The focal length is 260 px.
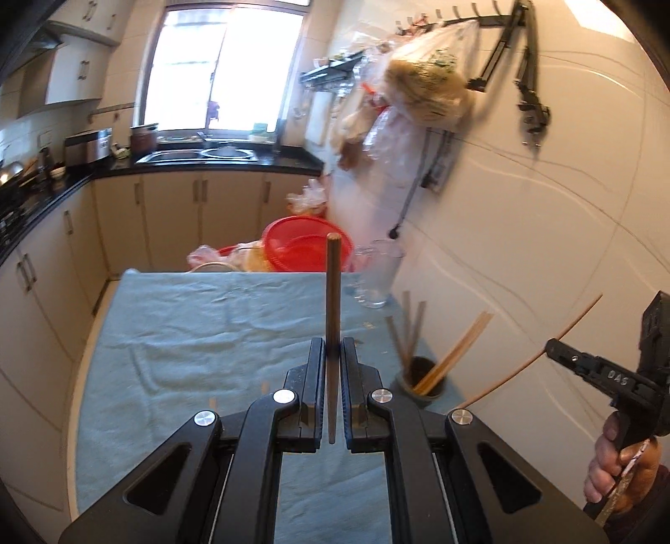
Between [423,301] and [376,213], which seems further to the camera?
[376,213]

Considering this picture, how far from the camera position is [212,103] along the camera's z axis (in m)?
1.230

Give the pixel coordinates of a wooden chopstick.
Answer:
(333, 293)

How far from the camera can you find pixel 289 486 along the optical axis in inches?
10.28

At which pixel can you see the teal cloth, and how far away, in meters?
(201, 335), 0.433 meters

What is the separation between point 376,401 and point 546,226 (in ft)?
1.738

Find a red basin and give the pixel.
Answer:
(308,247)

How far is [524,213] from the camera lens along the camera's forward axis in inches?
16.47

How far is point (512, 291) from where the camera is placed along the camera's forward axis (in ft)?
1.514

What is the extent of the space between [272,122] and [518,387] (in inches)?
82.49

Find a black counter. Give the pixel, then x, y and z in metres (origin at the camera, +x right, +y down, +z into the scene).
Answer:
(210, 165), at (-0.676, -0.622, 1.206)

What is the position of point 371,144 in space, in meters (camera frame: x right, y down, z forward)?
(0.115, -0.399, 0.688)

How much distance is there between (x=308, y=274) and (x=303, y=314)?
15.6 centimetres

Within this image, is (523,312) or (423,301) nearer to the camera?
(523,312)

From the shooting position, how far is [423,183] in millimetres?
678

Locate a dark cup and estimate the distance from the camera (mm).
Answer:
[421,381], 394 mm

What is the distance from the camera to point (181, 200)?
124.7 cm

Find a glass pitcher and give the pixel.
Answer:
(379, 276)

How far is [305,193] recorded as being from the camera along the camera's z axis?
1292 millimetres

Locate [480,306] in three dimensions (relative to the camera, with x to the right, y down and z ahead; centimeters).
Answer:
(35.6, 6.7, 54.5)

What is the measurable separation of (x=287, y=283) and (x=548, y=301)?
23.55 inches

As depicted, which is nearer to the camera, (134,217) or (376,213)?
(376,213)

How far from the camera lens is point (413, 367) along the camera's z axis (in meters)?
0.394
